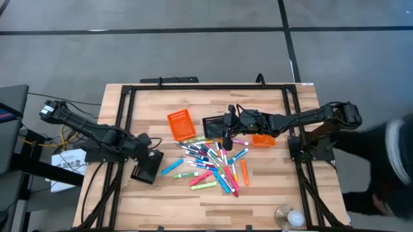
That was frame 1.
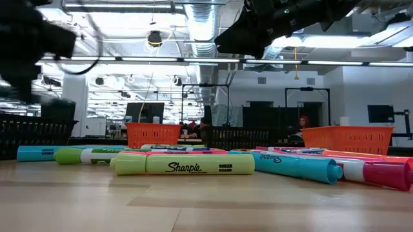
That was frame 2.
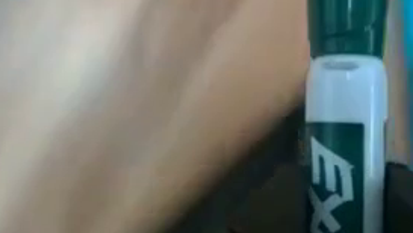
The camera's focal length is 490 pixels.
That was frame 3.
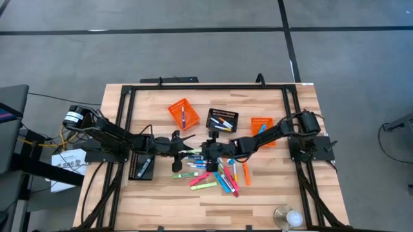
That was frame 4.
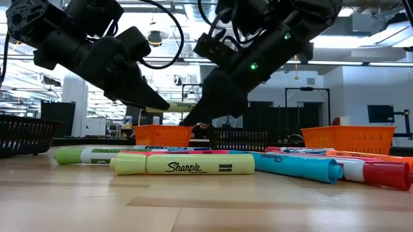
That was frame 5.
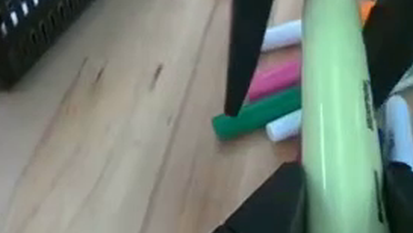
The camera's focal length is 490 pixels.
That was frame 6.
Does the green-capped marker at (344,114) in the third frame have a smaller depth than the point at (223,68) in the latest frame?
yes
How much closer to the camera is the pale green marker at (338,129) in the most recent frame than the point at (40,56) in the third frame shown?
9.7 centimetres
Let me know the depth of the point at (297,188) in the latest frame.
around 9.0 centimetres
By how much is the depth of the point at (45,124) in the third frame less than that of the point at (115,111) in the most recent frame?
3.1 centimetres
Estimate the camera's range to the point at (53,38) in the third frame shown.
around 19.8 centimetres
